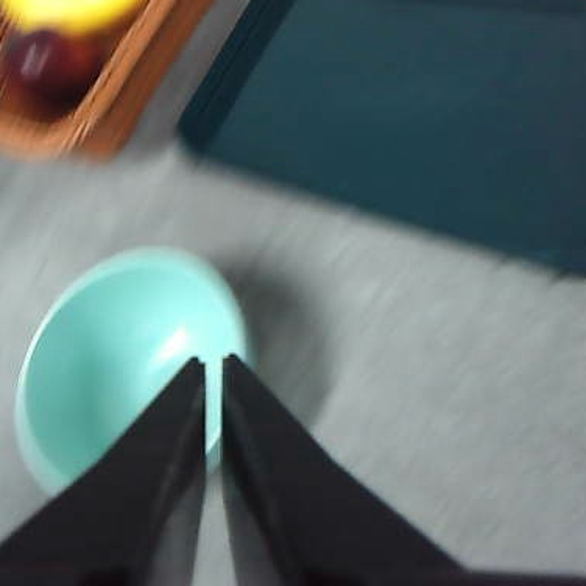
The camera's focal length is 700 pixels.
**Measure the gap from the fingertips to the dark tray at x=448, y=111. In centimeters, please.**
30.0 cm away.

